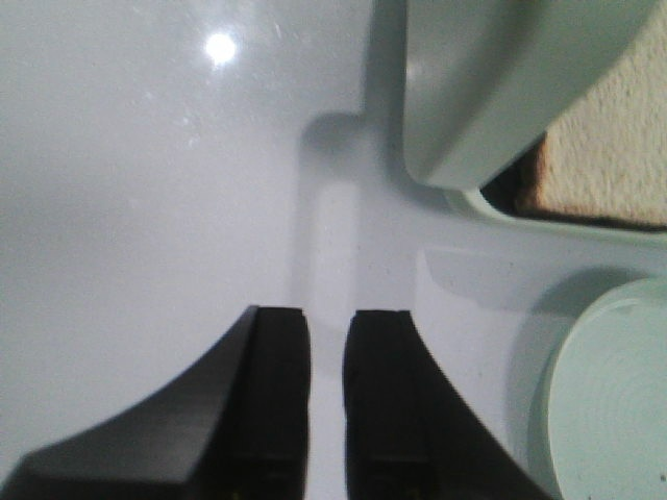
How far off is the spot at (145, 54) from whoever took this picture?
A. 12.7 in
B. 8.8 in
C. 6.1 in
A
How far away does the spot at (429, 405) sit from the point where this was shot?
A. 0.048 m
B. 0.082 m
B
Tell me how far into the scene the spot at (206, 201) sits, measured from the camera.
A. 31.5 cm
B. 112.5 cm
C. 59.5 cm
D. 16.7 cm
A
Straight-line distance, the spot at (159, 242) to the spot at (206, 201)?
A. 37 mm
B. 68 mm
A
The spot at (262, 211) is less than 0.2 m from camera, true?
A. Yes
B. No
B
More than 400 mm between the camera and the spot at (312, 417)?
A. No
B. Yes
A
